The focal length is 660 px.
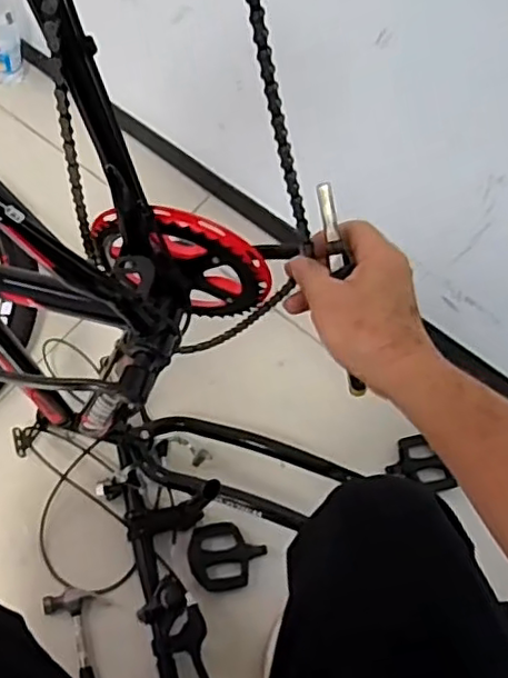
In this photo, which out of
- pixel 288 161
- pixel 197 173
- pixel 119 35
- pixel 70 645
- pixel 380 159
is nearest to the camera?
pixel 288 161

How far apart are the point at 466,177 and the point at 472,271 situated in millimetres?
191

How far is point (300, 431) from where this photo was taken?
105.3 centimetres

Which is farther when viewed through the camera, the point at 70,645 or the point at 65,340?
the point at 65,340

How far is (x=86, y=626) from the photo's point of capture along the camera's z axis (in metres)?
0.917

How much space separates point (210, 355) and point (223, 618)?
408 millimetres

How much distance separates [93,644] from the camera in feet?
2.961

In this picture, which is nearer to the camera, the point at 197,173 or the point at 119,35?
the point at 119,35

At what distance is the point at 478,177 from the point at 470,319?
0.296 metres

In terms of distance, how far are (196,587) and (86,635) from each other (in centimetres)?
16.9

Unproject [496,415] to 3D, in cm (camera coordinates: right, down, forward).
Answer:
(13.6, 4.3, 42.3)

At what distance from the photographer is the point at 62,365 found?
1.068 metres

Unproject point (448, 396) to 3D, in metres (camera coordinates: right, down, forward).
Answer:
(0.113, 0.033, 0.435)

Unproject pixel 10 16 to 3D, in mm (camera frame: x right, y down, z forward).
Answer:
(-469, -626, 1179)

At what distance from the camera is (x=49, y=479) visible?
972mm

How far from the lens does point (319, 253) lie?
1.726ft

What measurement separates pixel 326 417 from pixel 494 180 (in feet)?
1.300

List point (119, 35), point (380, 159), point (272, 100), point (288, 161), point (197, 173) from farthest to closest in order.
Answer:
point (197, 173)
point (119, 35)
point (380, 159)
point (288, 161)
point (272, 100)

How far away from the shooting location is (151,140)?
126.5 cm

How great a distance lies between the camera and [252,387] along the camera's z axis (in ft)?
3.636

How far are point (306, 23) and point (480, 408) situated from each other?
0.652m

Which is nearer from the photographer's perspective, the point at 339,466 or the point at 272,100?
the point at 272,100

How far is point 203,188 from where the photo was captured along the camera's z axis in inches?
50.48
